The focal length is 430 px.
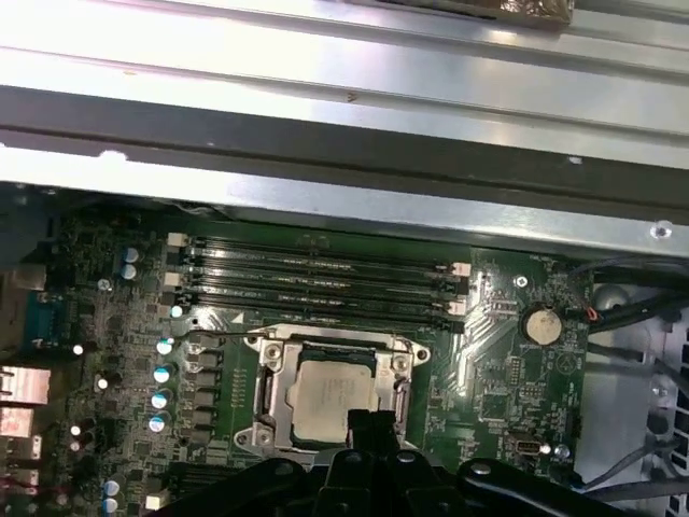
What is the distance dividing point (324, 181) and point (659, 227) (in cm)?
7.2

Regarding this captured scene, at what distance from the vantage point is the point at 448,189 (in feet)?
0.290

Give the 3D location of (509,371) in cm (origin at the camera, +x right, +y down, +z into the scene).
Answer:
(9.5, 6.1, 24.1)

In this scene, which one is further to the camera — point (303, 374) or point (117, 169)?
point (303, 374)

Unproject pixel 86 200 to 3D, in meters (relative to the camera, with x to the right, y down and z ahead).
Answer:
(-0.104, -0.025, 0.172)

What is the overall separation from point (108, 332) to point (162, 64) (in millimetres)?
161

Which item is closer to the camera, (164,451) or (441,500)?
(441,500)

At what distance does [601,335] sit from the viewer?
26.1cm

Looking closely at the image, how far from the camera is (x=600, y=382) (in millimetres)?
259

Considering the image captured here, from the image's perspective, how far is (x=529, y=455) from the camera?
0.239 metres

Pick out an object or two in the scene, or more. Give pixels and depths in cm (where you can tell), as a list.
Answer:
- thin wire lever (221, 333)
- coin battery (540, 326): 23.6 cm
- case wall (324, 206): 8.7 cm
- cpu cover (271, 377): 23.0 cm

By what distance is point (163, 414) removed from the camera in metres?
0.229

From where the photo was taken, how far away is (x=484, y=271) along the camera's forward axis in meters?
0.240

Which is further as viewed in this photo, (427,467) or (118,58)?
(118,58)

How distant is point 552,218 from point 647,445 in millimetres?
253

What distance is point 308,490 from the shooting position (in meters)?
0.108

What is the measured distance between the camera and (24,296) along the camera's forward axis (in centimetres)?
21.3

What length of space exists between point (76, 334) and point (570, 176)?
0.244 metres
